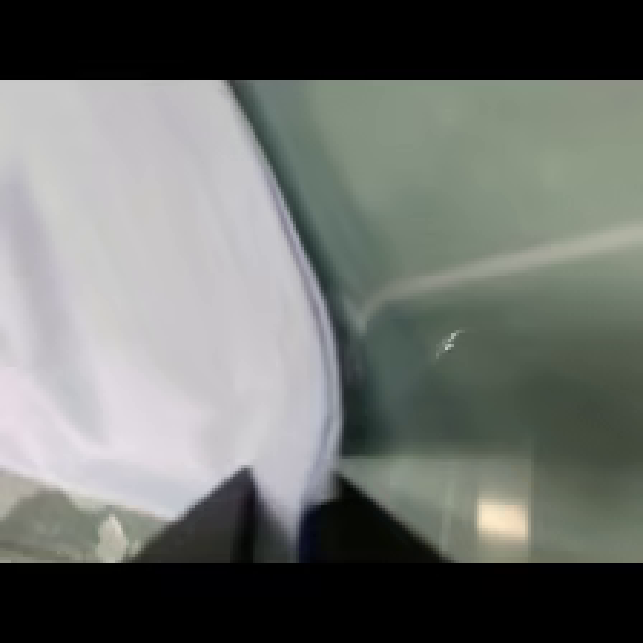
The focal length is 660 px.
Can you tell how far point (397, 543) is from the camera?

approximately 13.6 centimetres

